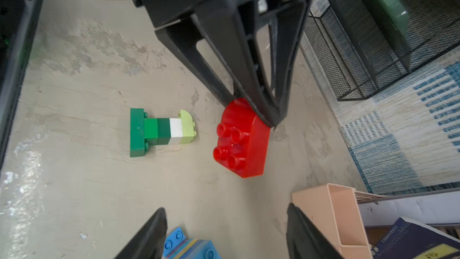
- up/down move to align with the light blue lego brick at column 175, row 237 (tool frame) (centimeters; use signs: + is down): 15.5
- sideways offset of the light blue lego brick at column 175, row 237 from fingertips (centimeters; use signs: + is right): -7.1
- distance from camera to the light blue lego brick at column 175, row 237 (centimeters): 24.5
